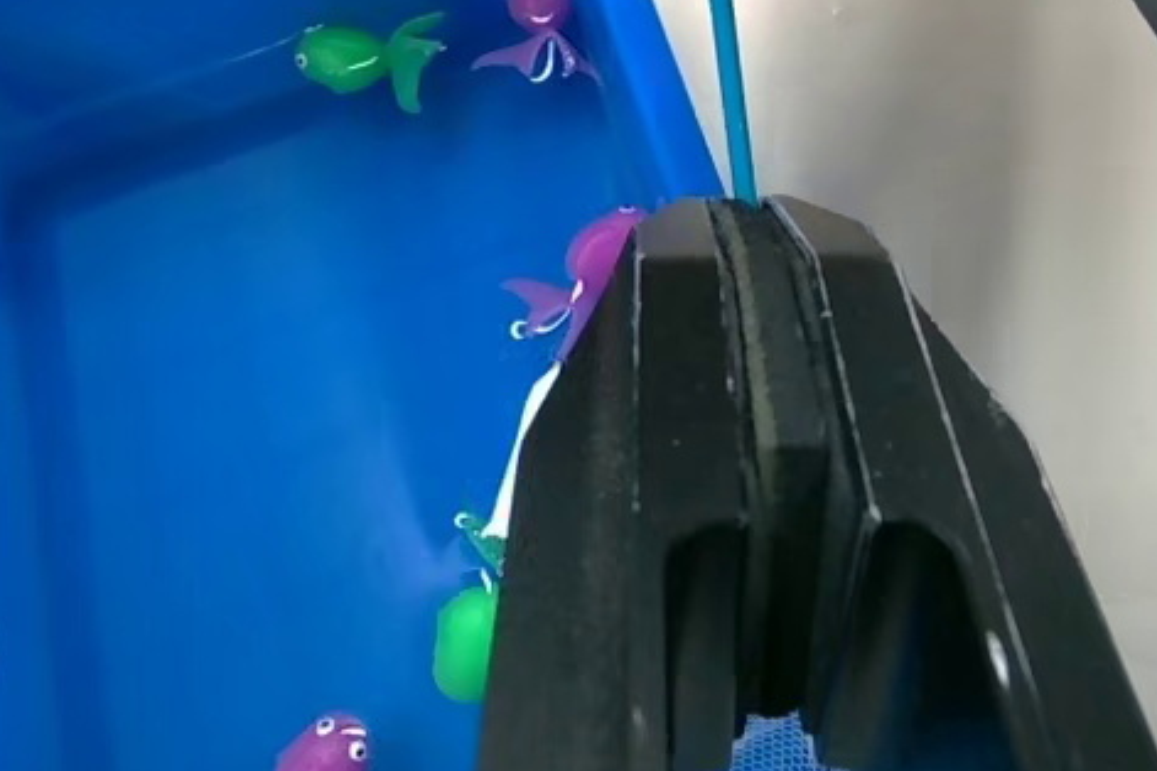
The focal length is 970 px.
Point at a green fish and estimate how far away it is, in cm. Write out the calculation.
Position in the image: (342, 60)
Opposite edges: (307, 78), (429, 63)
Size in the image = √((429 - 307)² + (78 - 63)²) = 123 px
Physical size ≈ 3.1 cm
Depth = focal length · physical size / size in the image = 970 · 3.1 / 123 = 24.4 cm
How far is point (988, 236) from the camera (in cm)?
24.8
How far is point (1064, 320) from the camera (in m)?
0.235
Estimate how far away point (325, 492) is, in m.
0.223
